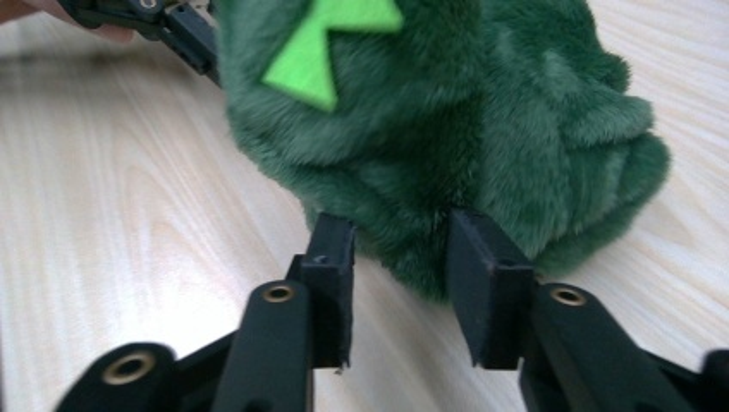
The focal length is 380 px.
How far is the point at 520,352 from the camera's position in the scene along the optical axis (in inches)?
3.01

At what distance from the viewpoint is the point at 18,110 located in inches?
9.14

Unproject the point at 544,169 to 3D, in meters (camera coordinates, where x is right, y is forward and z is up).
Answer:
(0.055, 0.113, 0.011)

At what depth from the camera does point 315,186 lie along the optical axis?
0.090 m

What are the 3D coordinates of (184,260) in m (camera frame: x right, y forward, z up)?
(-0.076, 0.159, -0.023)

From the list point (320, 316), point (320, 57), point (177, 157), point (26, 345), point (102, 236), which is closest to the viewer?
point (320, 316)

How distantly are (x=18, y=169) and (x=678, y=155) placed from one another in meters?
0.329

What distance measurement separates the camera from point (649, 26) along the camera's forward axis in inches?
8.42

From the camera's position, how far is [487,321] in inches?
2.93

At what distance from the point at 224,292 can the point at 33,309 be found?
0.081m

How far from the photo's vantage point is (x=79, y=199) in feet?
0.605

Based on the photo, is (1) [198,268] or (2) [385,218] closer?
(2) [385,218]

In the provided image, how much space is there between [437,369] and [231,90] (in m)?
0.111

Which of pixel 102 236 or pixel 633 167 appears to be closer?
pixel 633 167

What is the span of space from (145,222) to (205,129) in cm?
6.0

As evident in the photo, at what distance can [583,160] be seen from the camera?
11.6 cm

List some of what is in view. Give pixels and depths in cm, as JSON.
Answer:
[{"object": "fur", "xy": [447, 129], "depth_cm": 10.5}]

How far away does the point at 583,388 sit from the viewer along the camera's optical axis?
0.051m
